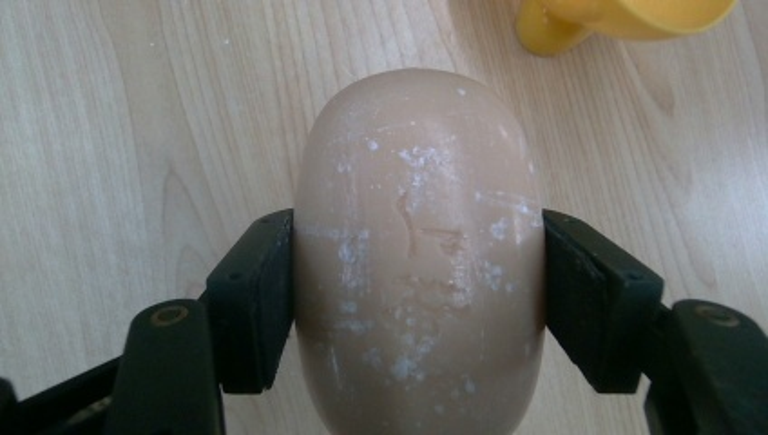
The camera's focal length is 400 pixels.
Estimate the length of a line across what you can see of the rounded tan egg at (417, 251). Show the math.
Physical size: about 4.8 cm
Edge pixels: (296, 251), (544, 251)
Apparent size = 544 - 296 = 248 px
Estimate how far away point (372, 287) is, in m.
0.069
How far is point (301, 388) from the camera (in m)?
0.161
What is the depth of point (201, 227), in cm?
15.9
